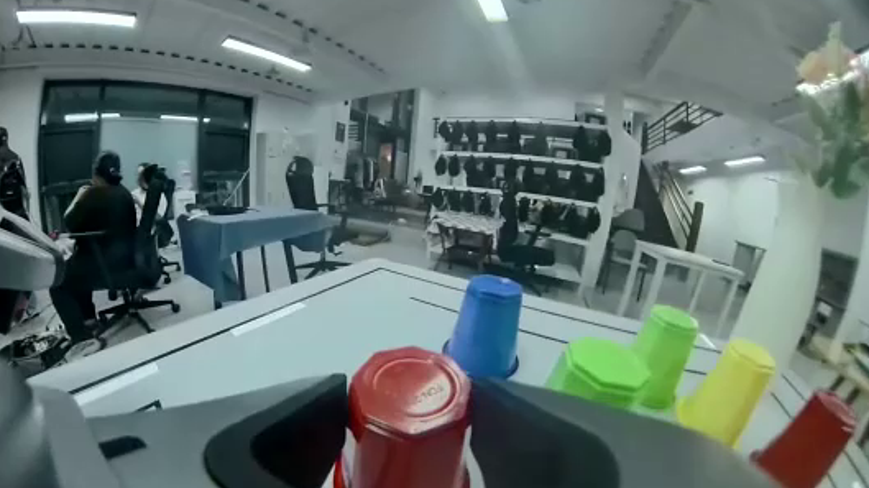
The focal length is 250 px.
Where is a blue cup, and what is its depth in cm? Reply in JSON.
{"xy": [491, 326], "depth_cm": 19.1}
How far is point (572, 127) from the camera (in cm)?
222.0
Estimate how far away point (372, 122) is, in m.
5.049
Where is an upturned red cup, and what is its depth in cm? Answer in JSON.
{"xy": [409, 441], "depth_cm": 7.5}
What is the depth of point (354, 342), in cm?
23.5
